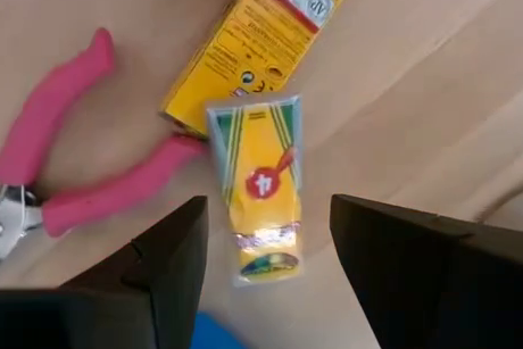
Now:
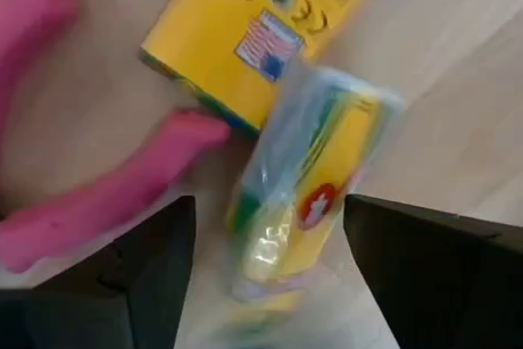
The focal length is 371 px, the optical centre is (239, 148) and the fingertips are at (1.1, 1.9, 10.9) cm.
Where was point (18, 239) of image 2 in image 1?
[59, 212]
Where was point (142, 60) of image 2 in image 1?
[162, 115]
